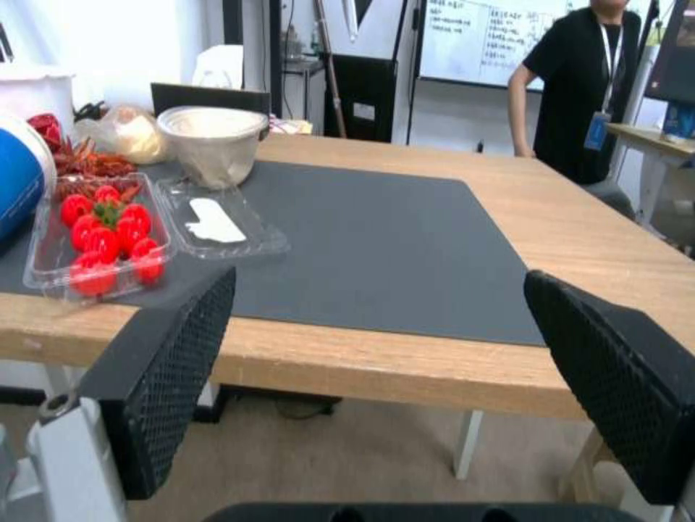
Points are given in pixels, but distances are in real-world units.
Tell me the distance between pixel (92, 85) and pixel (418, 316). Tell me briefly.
About 36.2 inches, straight-line.
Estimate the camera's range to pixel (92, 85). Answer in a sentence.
Pixel (92, 85) sits about 32.0 inches away.
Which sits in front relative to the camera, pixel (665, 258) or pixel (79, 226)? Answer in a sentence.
The closer one is pixel (79, 226).
